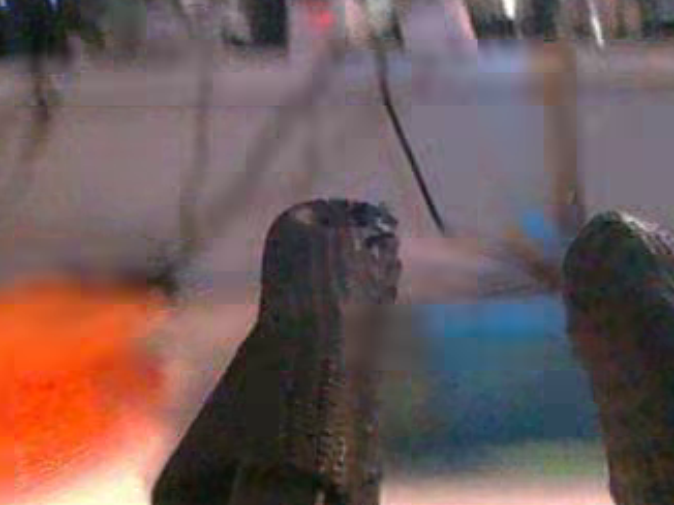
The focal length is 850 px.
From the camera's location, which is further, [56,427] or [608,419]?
[56,427]

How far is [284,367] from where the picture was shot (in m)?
0.073

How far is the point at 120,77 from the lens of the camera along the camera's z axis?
32.89 inches

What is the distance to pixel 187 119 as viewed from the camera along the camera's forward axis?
33.03 inches

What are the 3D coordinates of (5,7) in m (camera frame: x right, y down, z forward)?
(-0.344, -0.256, 0.895)

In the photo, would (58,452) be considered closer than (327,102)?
Yes

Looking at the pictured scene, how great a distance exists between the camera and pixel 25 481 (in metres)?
0.436

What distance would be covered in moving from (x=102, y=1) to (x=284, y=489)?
93.8cm

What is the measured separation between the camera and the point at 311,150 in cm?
82.8

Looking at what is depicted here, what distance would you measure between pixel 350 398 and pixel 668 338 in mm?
29

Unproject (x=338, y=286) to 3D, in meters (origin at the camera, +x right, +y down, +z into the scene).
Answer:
(0.000, 0.003, 0.084)

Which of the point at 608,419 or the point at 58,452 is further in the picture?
the point at 58,452

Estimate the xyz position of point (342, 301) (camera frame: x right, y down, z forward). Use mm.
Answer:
(1, 5, 82)

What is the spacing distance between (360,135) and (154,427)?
1.329 ft

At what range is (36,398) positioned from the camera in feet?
1.590

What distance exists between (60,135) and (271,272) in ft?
2.707

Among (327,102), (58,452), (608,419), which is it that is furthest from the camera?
(327,102)

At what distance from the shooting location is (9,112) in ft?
2.840

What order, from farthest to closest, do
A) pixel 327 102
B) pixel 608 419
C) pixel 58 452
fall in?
pixel 327 102 > pixel 58 452 > pixel 608 419

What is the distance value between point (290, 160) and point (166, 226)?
0.144 meters

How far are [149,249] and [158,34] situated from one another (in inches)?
8.44

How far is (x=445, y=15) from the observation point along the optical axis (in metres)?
0.760

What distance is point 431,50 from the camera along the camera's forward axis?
2.511 feet
